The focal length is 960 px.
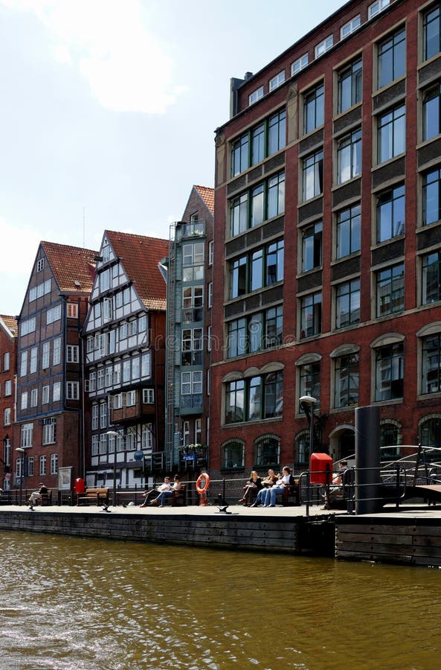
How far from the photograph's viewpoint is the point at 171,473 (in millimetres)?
57156

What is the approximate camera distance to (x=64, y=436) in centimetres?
6994

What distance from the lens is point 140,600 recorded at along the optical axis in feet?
53.6

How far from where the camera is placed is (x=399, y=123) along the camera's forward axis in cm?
3906

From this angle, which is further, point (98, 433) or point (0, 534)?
point (98, 433)

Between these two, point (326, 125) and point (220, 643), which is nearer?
point (220, 643)

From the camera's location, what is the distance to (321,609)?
48.4ft

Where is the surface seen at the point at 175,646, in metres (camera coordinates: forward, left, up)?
(12.21, 0.58, -3.95)

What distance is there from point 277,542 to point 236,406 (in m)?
25.8

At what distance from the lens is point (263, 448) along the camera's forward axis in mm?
46094

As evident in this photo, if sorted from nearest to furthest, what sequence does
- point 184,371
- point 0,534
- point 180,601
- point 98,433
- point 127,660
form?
point 127,660
point 180,601
point 0,534
point 184,371
point 98,433

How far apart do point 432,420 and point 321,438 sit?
7246 millimetres

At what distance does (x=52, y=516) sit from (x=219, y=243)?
19.5 m

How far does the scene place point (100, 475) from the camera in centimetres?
6812

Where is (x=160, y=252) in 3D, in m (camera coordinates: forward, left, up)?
(70.00, 4.38, 5.97)

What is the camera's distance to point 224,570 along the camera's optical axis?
20453 millimetres

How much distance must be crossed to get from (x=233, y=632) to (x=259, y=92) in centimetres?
4227

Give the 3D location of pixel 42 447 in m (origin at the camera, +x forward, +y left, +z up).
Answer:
(73.44, 13.56, -8.59)

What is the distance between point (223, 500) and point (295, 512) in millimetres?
6555

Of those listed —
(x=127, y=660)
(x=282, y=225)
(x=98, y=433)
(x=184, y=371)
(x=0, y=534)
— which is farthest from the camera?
(x=98, y=433)

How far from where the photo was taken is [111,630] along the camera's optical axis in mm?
13422

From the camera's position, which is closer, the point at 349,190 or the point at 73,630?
the point at 73,630

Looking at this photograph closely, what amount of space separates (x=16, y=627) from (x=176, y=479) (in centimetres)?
2499
